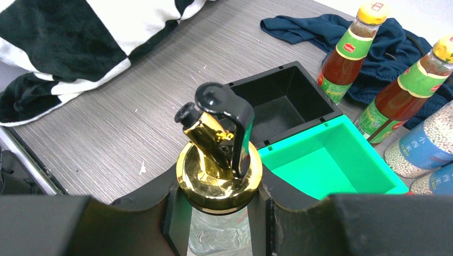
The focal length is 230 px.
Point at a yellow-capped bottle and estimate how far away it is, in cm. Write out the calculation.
Pixel: (342, 66)
Opposite edges: (339, 39), (365, 56)
Size in the image = sqrt((365 - 339)^2 + (56 - 39)^2) = 31 px
Actual size: about 4.1 cm
Depth = focal length * actual size / size in the image = 230 * 4.1 / 31 = 30.4 cm
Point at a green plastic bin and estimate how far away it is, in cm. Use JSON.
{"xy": [325, 160], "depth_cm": 37.1}
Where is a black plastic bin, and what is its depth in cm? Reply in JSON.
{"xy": [293, 106], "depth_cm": 42.8}
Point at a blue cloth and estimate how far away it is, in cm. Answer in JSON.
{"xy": [321, 29], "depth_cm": 49.7}
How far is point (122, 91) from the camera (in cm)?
45.4
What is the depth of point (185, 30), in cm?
55.0
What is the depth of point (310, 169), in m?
0.363
